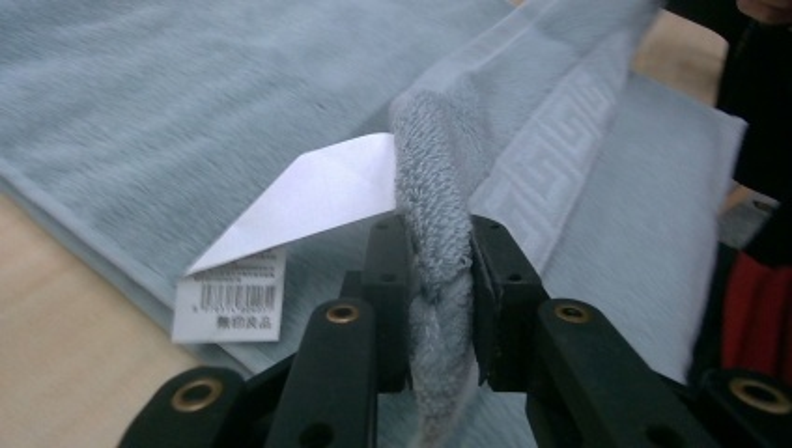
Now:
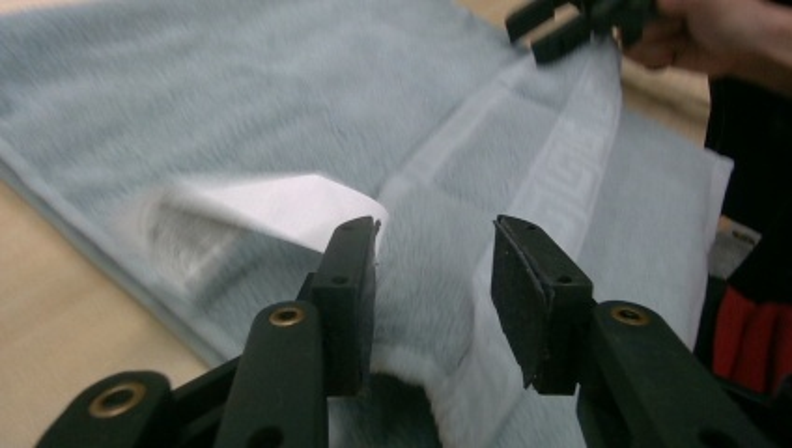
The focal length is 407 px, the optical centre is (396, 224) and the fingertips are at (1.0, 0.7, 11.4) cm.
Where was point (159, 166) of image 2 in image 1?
[128, 145]
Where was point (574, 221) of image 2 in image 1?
[569, 178]
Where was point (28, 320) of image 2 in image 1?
out of view
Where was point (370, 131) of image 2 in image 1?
[350, 101]
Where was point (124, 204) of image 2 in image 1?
[90, 183]
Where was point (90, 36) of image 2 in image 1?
[57, 15]
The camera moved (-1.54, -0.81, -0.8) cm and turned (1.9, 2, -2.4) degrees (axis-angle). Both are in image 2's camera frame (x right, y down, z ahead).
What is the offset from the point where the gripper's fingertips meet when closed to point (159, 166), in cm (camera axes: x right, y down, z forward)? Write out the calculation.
Same point in image 1: (128, 145)
Lens distortion: small
Without the rotation = (128, 145) rotated by (-1.9, -2, 2.4) degrees = (112, 146)
Disparity in x = 112 - 159 = -47 px
Pixels from centre = 112 - 396 = -284 px
Depth = (focal length * move right - pixels from centre * move ahead) / disparity = (407 * (-1.54) - (-284) * (-0.8)) / (-47) = (-626.78 - 227.2) / (-47) = -853.98 / (-47) = 18.2 cm
Right of the camera = (x - centre x) * depth / focal length = (159 - 396) * 18.2 / 407 = -10.6 cm
Down from the camera = (y - centre y) * depth / focal length = (166 - 224) * 18.2 / 407 = -2.6 cm
Offset = (right, down, depth) - fingertips = (-10.6, -2.6, 18.2) - (1.0, 0.7, 11.4) = (-11.6, -3.3, 6.8) cm
Between the fingers? no
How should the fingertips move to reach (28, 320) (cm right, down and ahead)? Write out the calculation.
Same point in image 1: out of view, so can't triangulate
Depth by eye ≈ 13.2 cm
Right of the camera = (x - centre x) * depth / focal length = (28 - 396) * 13.2 / 407 = -11.9 cm
Down from the camera = (y - centre y) * depth / focal length = (320 - 224) * 13.2 / 407 = 3.1 cm
Offset = (right, down, depth) - fingertips = (-11.9, 3.1, 13.2) - (1.0, 0.7, 11.4) = (-12.9, 2.4, 1.8) cm
Between the fingers? no
